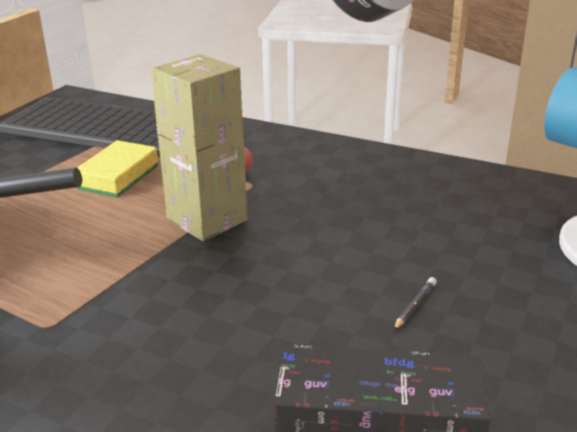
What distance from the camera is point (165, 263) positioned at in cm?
85.9

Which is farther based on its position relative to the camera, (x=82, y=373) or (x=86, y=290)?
(x=86, y=290)

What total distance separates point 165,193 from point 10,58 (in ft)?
1.869

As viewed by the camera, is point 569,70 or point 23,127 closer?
point 569,70

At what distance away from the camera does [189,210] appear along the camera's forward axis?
89.1 cm

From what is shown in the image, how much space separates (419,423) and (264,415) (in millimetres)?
144

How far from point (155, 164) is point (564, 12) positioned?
1.458m

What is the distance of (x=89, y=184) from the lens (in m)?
1.000

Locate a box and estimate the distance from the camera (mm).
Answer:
[201, 144], 838 mm

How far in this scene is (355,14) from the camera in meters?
0.542

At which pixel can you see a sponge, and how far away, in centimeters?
(117, 168), 100.3 centimeters

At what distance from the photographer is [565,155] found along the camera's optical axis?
2.238 metres

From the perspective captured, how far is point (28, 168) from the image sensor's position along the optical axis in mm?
1077

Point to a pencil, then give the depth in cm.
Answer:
[415, 302], 77.5 cm

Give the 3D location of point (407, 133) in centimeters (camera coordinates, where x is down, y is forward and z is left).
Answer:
(-29.5, 265.7, -42.4)

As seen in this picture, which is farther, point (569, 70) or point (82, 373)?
point (569, 70)

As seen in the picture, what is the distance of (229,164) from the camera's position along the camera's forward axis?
880mm

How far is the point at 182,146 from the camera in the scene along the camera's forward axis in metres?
0.851

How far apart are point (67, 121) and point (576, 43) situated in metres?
0.765

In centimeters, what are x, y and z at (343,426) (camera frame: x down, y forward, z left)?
(16.6, 58.6, -4.4)
